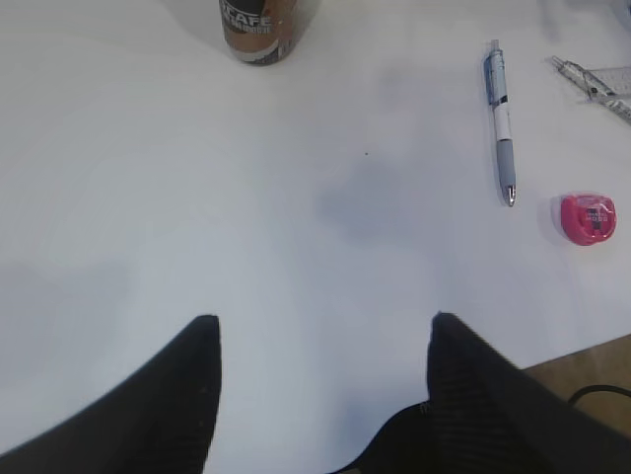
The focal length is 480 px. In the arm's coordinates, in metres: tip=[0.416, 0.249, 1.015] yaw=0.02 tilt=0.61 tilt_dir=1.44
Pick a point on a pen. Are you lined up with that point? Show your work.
Pen: pixel (494, 64)
Where the gripper would land, going straight down: (284, 341)
Offset right in the picture ≈ 0.174 m
Offset up in the picture ≈ 0.231 m
Picture right, in the arm's axes = (cos(yaw), sin(yaw)) = (cos(0.02), sin(0.02)) = (1.000, 0.020)
Picture up, in the arm's axes = (-sin(yaw), cos(yaw)) = (-0.020, 1.000)
Move = offset right × picture right + offset up × picture up = 0.174 × (1.000, 0.020) + 0.231 × (-0.020, 1.000) = (0.169, 0.234) m
New position = tip + move = (0.416, 0.249) + (0.169, 0.234) = (0.585, 0.483) m
Distance to move = √(0.169² + 0.234²) = 0.289 m
Lined up (within 0.02 m)? 0.289 ≥ 0.02, so no
